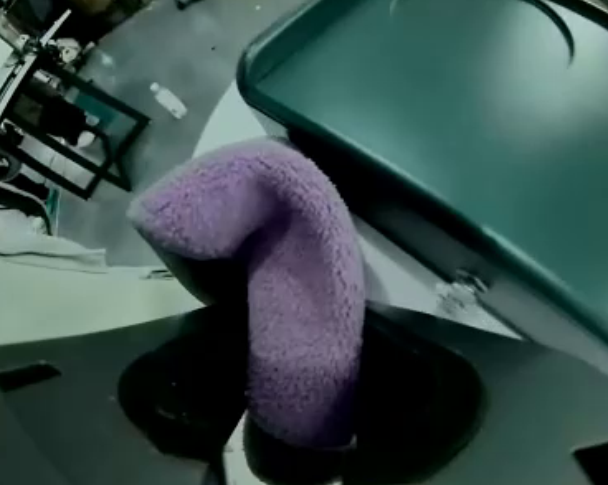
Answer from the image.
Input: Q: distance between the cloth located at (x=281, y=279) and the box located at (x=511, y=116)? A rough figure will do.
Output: 4 in
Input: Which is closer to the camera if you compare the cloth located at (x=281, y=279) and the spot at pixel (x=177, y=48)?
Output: the cloth located at (x=281, y=279)
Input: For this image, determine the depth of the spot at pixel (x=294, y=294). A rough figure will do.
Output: 3 in
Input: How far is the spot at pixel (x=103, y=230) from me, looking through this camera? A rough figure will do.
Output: 47 in
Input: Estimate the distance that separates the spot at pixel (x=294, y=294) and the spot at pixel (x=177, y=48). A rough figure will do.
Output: 86 in
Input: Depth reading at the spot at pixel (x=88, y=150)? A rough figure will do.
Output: 57 in
